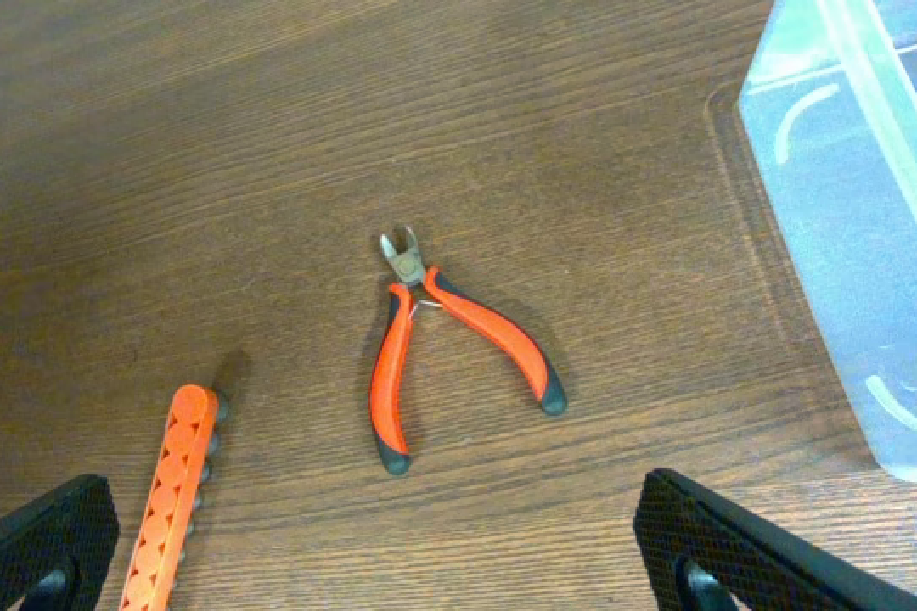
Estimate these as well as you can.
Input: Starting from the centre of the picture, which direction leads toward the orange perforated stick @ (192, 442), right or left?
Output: left
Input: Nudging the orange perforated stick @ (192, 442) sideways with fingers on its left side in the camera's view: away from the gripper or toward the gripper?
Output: toward the gripper
